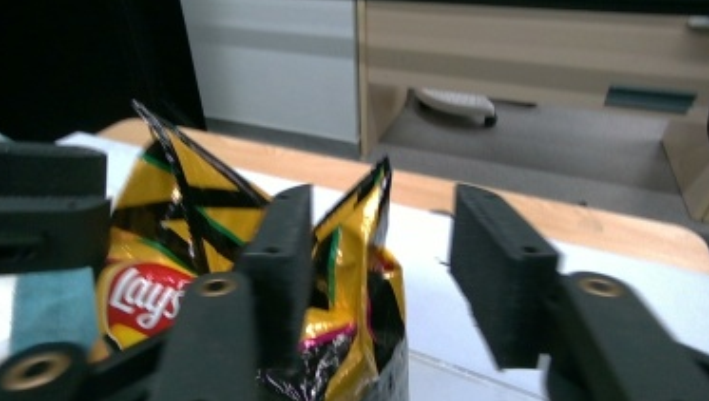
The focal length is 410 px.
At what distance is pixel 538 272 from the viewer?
0.072m

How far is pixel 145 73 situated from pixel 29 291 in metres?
1.420

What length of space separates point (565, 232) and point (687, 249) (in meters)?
0.109

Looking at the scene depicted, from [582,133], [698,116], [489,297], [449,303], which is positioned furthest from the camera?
[582,133]

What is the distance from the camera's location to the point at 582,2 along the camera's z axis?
85.9cm

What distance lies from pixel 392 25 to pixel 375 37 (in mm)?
74

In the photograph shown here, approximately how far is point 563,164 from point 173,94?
1509 millimetres

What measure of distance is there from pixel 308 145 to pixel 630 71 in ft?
3.668

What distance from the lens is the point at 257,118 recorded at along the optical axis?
5.799ft

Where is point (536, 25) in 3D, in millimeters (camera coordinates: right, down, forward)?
(538, -516, 1207)

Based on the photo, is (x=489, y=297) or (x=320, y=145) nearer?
(x=489, y=297)

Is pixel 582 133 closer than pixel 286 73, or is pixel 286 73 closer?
pixel 286 73

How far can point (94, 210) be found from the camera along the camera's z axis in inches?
5.36

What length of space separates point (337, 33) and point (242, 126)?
640 millimetres

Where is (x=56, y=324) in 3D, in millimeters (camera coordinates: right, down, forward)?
(-162, 67, 221)

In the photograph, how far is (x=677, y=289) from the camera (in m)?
0.341

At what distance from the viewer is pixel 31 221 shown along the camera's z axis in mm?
123

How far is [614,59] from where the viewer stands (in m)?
1.180

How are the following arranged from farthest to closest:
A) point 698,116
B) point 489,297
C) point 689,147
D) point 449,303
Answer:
1. point 689,147
2. point 698,116
3. point 449,303
4. point 489,297

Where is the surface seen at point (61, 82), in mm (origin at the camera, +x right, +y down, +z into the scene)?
(-932, -376, 1285)

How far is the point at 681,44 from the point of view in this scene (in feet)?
3.606

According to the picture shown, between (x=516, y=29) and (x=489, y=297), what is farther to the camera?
(x=516, y=29)

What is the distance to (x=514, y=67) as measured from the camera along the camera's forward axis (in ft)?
4.258
